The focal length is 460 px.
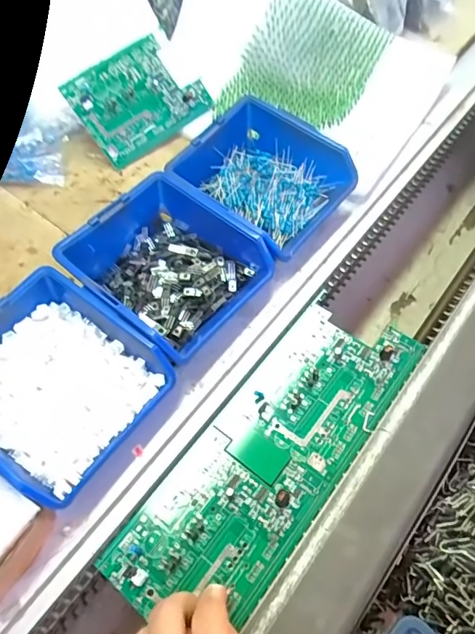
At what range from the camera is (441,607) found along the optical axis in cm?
29.1

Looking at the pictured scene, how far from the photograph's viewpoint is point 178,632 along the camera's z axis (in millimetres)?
235

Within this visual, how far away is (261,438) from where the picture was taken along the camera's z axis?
0.34 m

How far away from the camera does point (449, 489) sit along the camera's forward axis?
0.33 m

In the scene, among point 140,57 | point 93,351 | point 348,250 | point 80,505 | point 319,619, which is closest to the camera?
point 319,619

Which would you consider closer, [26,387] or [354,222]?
[26,387]

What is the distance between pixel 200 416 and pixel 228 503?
2.49 inches

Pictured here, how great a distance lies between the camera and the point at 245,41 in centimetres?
50.8

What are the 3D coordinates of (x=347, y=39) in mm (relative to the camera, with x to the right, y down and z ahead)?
(119, -300, 503)

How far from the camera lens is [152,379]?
332 mm

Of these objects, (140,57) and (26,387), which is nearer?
(26,387)

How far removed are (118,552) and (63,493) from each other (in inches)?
2.24

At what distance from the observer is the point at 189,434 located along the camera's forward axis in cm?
33.6

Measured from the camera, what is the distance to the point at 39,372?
326 mm

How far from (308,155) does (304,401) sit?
0.22 m

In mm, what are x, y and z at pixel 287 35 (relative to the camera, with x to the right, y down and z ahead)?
(55, -306, 505)

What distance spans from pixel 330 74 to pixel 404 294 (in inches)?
9.96

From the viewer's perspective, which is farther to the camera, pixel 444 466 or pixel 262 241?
pixel 262 241

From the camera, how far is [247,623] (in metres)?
0.27

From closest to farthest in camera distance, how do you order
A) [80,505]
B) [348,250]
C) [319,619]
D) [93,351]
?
[319,619] < [80,505] < [93,351] < [348,250]

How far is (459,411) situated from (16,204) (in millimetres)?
429

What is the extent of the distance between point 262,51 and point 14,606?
0.54 metres

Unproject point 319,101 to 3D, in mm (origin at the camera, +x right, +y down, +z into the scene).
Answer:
(89, -232, 500)
